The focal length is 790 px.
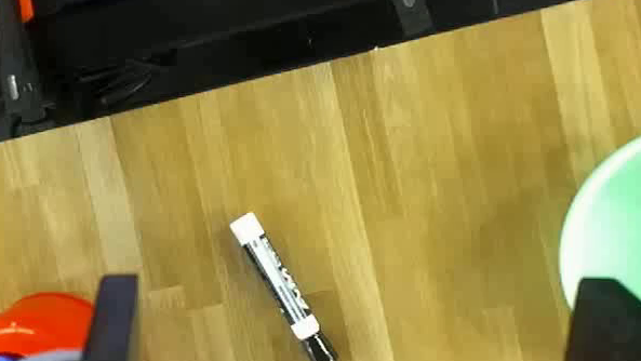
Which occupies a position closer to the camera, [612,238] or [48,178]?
[612,238]

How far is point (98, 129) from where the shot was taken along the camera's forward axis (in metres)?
0.560

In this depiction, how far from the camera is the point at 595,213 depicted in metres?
0.517

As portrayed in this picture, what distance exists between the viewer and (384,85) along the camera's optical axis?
54.6 centimetres

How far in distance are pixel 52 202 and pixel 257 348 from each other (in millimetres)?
185

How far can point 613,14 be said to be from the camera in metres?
0.531

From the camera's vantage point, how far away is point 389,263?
21.63 inches

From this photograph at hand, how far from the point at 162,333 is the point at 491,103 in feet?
0.911

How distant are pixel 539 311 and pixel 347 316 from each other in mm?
125

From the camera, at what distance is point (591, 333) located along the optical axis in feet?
0.526

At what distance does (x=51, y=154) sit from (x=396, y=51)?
256 millimetres

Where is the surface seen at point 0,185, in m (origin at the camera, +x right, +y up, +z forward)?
(-0.238, -0.003, 0.567)

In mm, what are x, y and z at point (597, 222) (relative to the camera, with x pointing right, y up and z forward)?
(170, -27, 521)

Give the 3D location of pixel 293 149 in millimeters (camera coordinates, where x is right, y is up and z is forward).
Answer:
(-20, 21, 552)

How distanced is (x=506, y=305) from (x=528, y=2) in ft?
2.608

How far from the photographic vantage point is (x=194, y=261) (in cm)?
56.1

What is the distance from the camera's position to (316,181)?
552mm

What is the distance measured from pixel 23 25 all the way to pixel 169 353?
10.02 inches

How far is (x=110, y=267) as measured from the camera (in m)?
0.566
